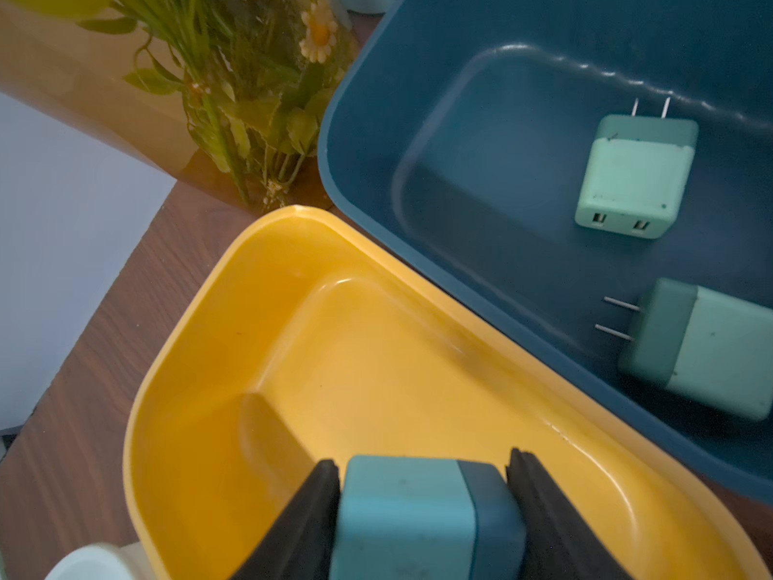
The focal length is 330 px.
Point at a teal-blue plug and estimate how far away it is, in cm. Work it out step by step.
Position in the image: (406, 512)
Endpoints: (337, 517), (522, 517)
Apparent size = 522 - 337 = 185 px
Real size ~ 4.0 cm
Distance from the camera = focal length * real size / apparent size = 330 * 4.0 / 185 = 7.1 cm
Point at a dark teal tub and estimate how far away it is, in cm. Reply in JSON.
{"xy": [488, 148], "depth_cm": 22.0}
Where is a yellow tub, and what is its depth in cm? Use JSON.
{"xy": [362, 320], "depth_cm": 21.3}
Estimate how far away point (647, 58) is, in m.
0.168
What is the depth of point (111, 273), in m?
0.325
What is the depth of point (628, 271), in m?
0.174
